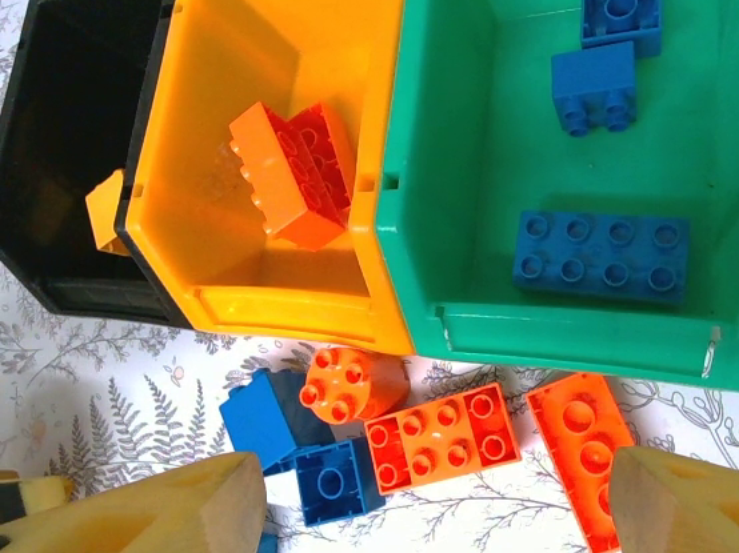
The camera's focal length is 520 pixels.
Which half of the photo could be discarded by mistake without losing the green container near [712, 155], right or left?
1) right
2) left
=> 2
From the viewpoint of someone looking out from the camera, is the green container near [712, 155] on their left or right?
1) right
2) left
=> 1
